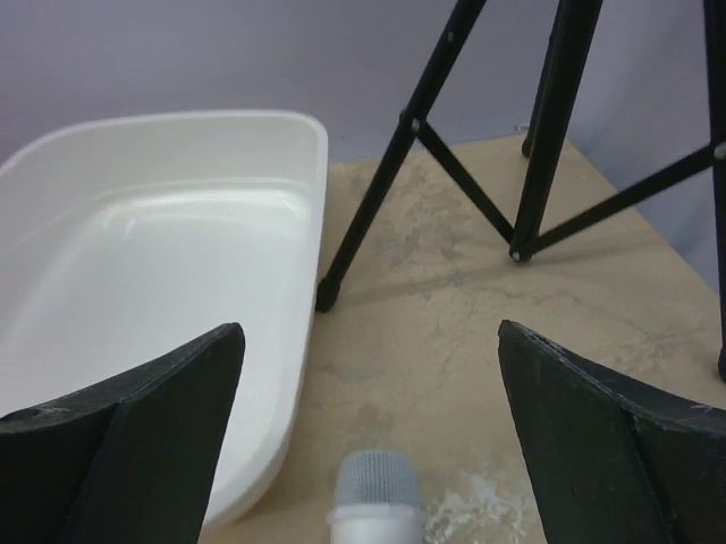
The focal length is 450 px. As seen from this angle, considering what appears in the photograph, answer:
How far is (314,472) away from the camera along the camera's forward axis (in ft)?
0.86

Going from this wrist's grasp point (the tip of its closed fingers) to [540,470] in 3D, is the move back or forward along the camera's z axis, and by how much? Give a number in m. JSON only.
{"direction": "back", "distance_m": 0.037}

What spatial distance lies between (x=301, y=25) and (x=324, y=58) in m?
0.04

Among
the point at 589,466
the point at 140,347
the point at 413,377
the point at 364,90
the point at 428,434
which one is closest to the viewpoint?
the point at 589,466

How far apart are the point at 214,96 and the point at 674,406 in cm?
47.9

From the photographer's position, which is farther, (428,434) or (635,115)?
(635,115)

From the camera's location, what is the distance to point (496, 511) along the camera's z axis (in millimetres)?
243

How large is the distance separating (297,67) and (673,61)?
340 millimetres

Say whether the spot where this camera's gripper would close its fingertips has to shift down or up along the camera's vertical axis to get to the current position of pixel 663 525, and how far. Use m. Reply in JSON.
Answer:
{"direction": "down", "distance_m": 0.020}

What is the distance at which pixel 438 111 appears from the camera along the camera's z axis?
0.50 m

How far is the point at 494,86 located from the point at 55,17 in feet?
1.40

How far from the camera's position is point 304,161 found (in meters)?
0.41

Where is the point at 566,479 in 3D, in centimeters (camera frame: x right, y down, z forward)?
(4.3, 4.4, 9.7)

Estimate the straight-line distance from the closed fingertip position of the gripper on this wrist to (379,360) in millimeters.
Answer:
168

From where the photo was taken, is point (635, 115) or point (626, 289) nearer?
point (626, 289)

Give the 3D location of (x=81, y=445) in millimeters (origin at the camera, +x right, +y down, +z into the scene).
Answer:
(-45, 26, 69)

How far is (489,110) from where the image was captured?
1.689 ft

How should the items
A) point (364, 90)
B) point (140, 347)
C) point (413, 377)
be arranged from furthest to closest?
1. point (364, 90)
2. point (140, 347)
3. point (413, 377)

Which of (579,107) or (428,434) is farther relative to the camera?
(579,107)

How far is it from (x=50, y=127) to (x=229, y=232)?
22.3 centimetres

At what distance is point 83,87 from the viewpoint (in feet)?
1.39

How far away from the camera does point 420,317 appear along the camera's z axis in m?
0.34

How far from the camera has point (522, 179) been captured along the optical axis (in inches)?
17.73

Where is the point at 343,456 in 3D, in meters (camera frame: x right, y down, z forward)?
(-0.017, 0.107, 0.268)

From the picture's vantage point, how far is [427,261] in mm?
377

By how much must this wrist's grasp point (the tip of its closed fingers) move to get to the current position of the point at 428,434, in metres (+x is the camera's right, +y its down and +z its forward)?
(0.036, 0.078, 0.125)

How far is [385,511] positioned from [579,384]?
145 millimetres
